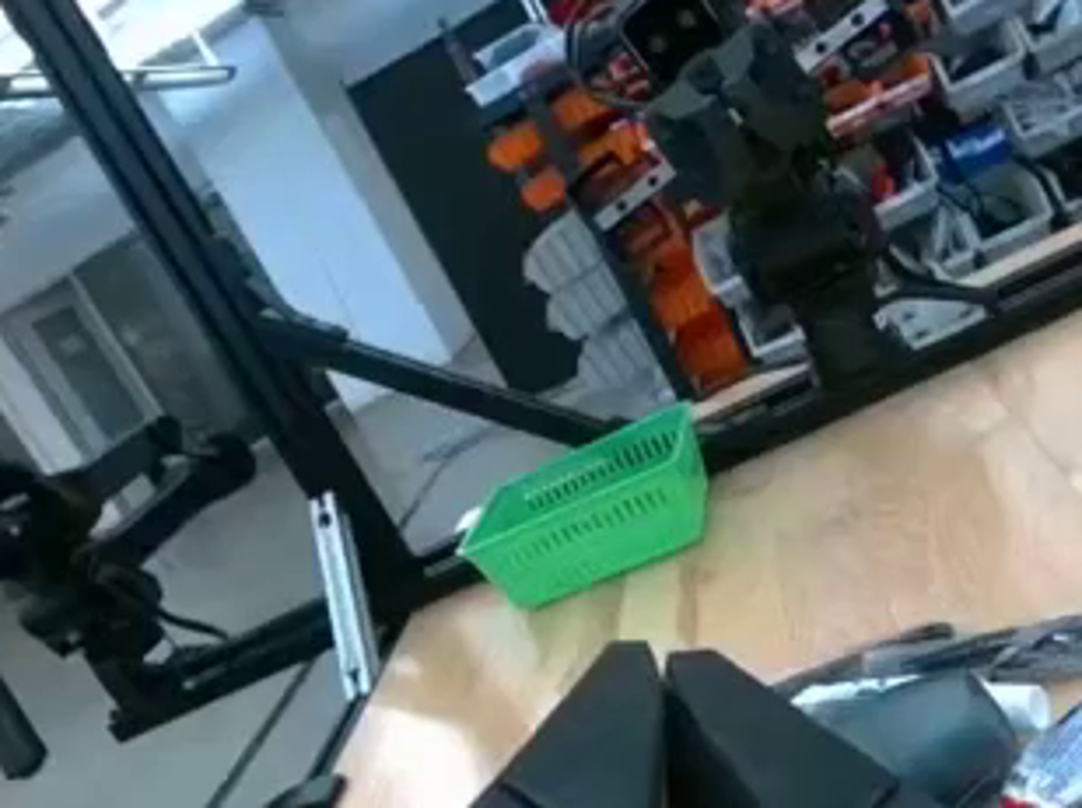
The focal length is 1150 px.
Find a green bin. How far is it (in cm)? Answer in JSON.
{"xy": [611, 508], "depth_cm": 67.4}
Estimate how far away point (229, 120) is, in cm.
437.1
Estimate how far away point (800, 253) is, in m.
0.698
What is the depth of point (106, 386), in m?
4.294
